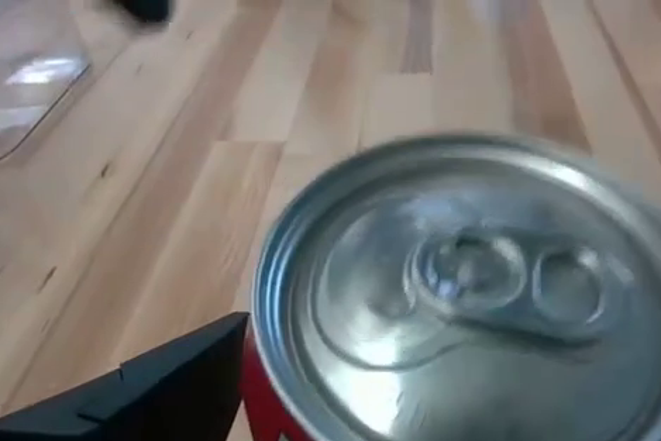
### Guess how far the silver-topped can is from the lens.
6.0 centimetres

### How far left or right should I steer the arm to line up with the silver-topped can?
Right by 0.4 centimetres

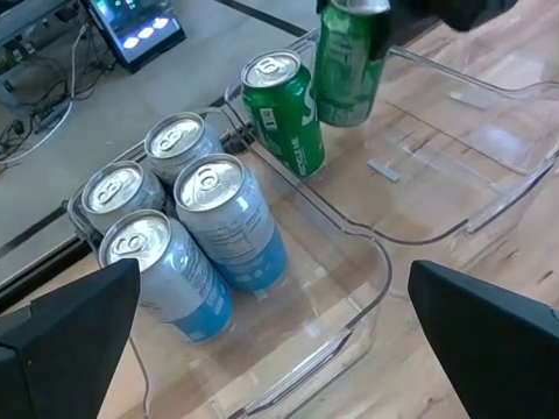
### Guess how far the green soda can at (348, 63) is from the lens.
32.8 centimetres

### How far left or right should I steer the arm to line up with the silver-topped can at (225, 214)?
Left by 2.1 centimetres

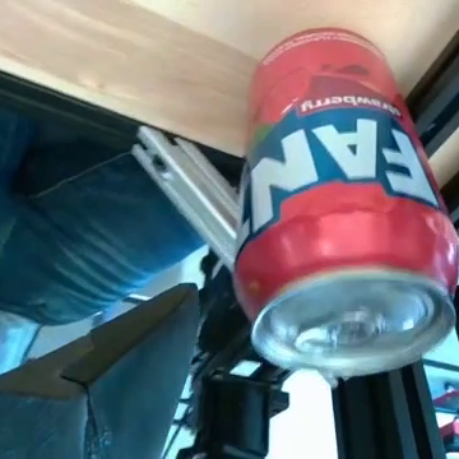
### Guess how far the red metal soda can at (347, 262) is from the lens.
9.8 centimetres

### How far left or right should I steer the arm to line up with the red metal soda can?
Right by 0.4 centimetres

